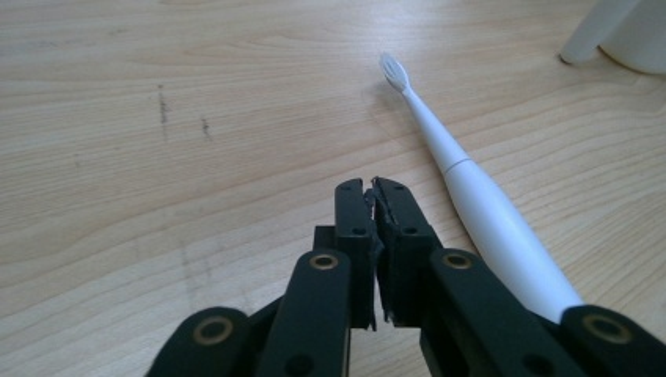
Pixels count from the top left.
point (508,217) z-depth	156 millimetres
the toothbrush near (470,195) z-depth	165 millimetres
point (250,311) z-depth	142 millimetres
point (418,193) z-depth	179 millimetres
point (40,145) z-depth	172 millimetres
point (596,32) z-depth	221 millimetres
